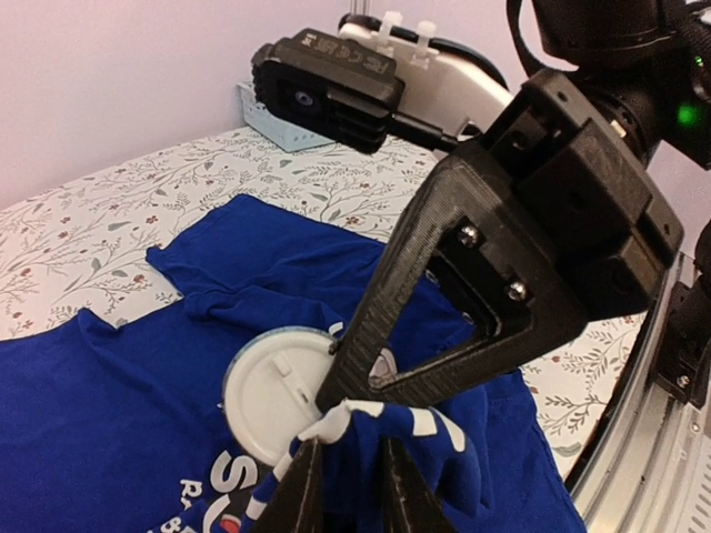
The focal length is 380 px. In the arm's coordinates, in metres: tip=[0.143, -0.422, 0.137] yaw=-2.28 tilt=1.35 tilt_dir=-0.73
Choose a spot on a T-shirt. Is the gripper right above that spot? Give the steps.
T-shirt: at (117, 441)
Where the gripper would land: (353, 452)
Error right in the picture ≈ -0.147 m
Error up in the picture ≈ 0.041 m
Picture right, in the arm's axes = (cos(yaw), sin(yaw)) = (cos(-2.28), sin(-2.28)) = (-0.651, -0.759)
Picture up, in the arm's axes = (-sin(yaw), cos(yaw)) = (0.759, -0.651)
Move = error right × picture right + error up × picture up = -0.147 × (-0.651, -0.759) + 0.041 × (0.759, -0.651) = (0.127, 0.085) m
New position = tip + move = (0.143, -0.422) + (0.127, 0.085) = (0.270, -0.337) m
Distance to move = √(0.127² + 0.085²) = 0.153 m
Lined up (within 0.02 m)? 0.153 ≥ 0.02, so no
